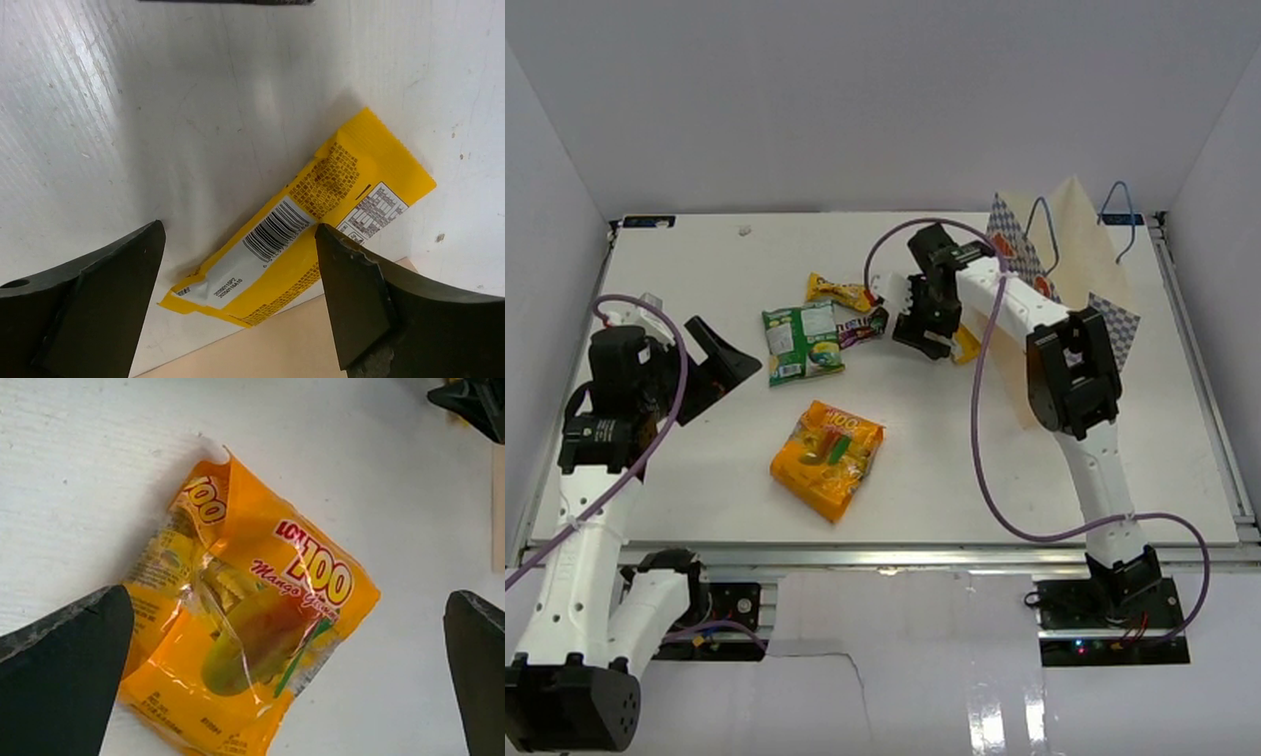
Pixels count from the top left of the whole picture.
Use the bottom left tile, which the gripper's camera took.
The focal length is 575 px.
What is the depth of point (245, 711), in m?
0.318
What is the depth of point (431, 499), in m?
0.513
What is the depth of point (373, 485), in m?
0.463
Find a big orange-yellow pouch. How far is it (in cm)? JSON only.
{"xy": [247, 618], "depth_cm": 32.8}
